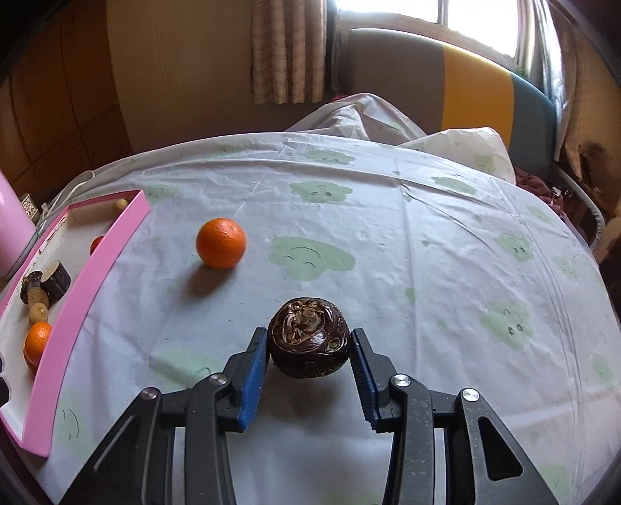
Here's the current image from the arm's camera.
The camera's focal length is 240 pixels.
Prompt: Quick one: is the dark brown round fruit at <307, 332> under 16 mm wide? Yes or no?
Response: No

Prompt: For this image, determine the depth of the orange at <221, 239>.
Response: Roughly 158 mm.

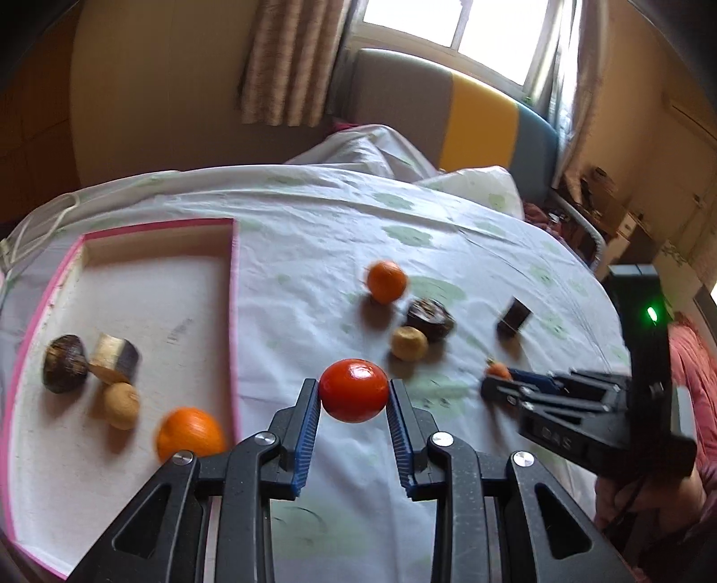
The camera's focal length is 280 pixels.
Prompt: Quick one: is the tomato at <352, 387> under 50 mm wide? Yes or no?
Response: Yes

Prompt: For this image, determine the depth of the tomato at <352, 387>.
Response: Roughly 106 mm.

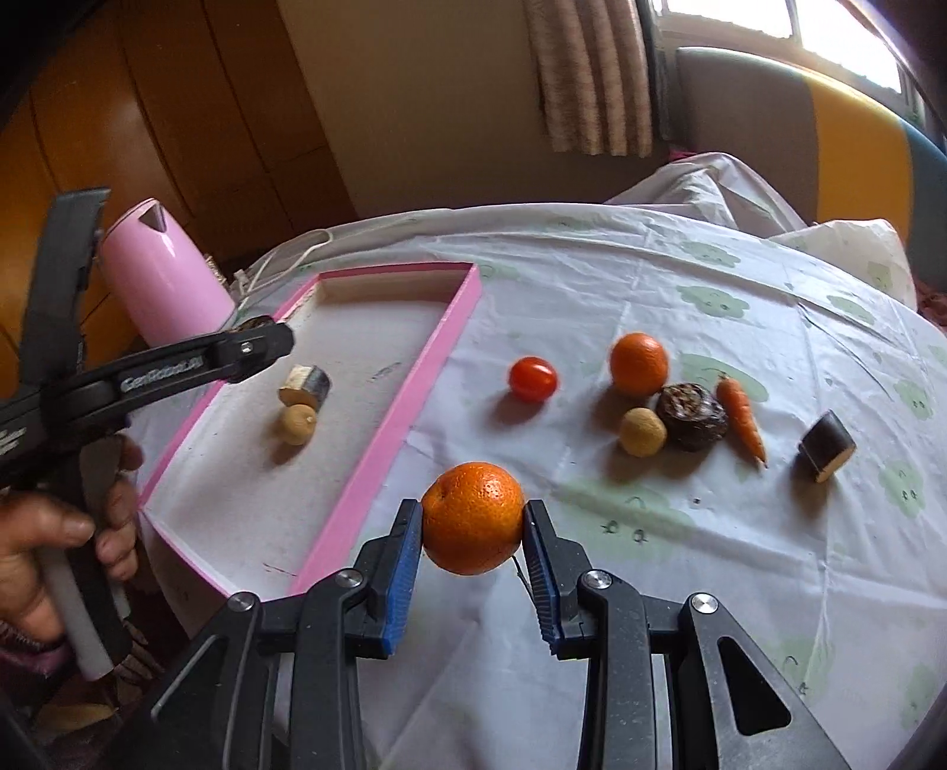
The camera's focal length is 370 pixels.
Prompt: For this image, determine the depth of the pink kettle at <172, 295>.
Response: Roughly 326 mm.

